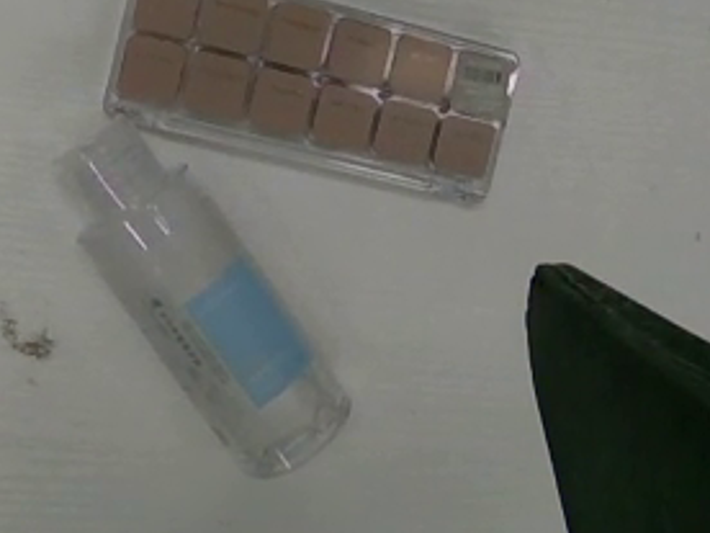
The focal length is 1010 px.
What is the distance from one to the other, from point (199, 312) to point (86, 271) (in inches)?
1.98

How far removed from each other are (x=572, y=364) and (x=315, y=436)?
18.2 cm

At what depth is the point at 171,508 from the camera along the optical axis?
1.105 feet

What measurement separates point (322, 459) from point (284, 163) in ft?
0.332

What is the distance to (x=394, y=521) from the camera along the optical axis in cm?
35.9

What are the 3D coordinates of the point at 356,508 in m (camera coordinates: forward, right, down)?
(0.355, 0.000, 0.082)

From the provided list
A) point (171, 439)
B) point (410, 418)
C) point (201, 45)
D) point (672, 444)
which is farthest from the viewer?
point (410, 418)

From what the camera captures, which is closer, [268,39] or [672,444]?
[672,444]

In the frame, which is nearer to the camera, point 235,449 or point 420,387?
point 235,449

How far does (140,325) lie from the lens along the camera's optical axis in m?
0.298

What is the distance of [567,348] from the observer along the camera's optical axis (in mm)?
134

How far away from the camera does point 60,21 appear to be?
0.979 ft

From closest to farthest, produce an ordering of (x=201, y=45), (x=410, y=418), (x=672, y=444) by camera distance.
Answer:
(x=672, y=444) → (x=201, y=45) → (x=410, y=418)

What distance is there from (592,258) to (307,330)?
0.343 feet

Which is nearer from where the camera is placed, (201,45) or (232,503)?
(201,45)

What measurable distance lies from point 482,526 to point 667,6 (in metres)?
0.193

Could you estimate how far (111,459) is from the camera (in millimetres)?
328

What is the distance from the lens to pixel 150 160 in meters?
0.290

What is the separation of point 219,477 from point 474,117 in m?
0.146

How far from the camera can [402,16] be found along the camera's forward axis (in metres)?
0.328

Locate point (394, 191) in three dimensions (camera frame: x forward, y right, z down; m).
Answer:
(0.338, 0.013, -0.025)

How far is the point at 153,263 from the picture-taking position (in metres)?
0.285

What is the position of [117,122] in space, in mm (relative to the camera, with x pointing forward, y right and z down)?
(307, -74, -45)
